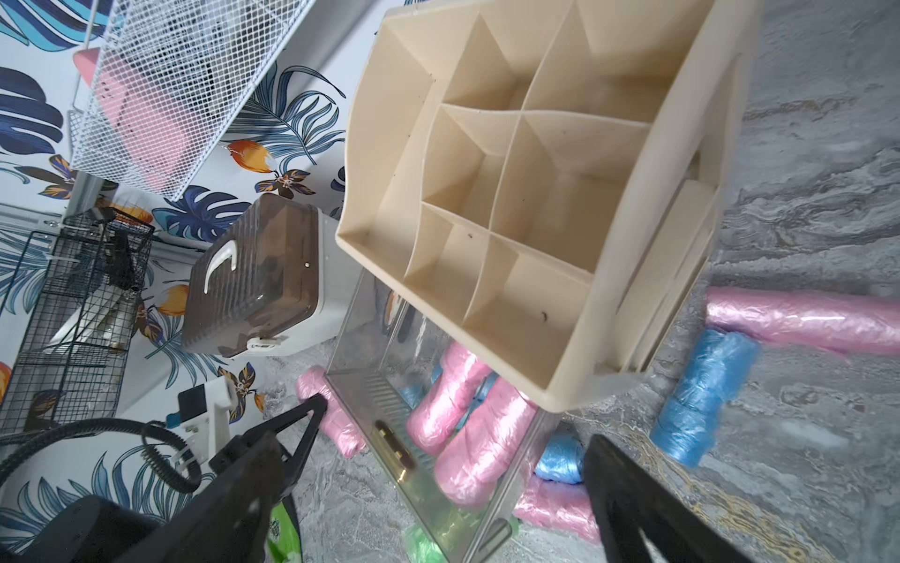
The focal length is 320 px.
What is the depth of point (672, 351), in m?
0.312
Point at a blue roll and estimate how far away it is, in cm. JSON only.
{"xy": [723, 354], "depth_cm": 26.0}
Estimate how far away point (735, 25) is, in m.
0.096
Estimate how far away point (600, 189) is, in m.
0.157
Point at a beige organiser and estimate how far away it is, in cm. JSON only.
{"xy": [542, 130], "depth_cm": 14.0}
